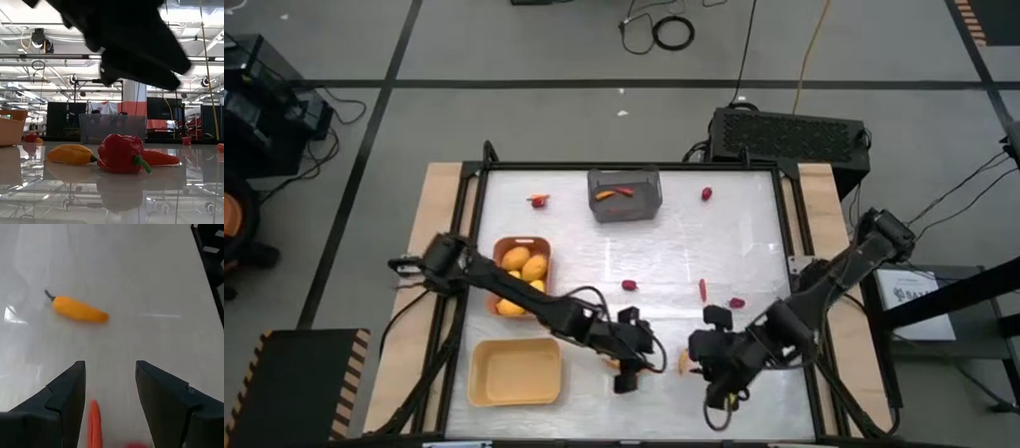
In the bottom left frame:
**Is the orange fruit at (79,309) located at the right of the gripper, in this picture? Yes or no?**
no

**how far left right up down to get on the thin orange-red stick at (94,422)**
0.8cm left and 6.0cm down

**Which direction, up or down in its own view, must the hand go to point right at the orange fruit at (79,309)?**
up

**What forward distance along the approach axis separates the fingertips from the orange fruit at (79,309)?**
8.9cm

